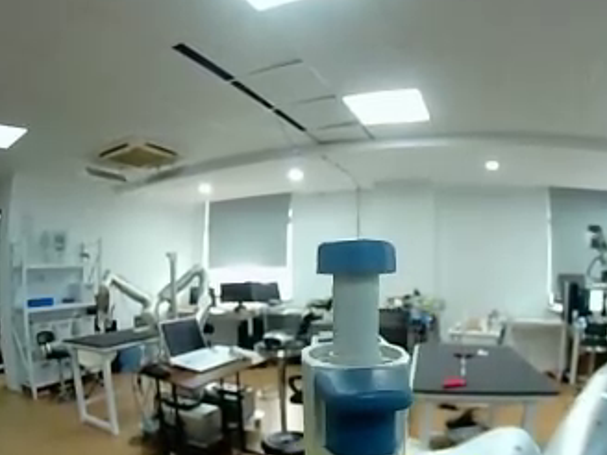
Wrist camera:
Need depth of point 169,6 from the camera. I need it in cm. approximately 175.0 cm
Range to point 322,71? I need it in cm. approximately 256.2 cm
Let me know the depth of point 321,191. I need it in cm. approximately 573.3 cm
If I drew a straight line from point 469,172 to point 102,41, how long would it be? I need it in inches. approximately 160.2 in
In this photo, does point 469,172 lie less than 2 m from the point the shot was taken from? no
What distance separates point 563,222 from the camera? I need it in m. approximately 4.351 m
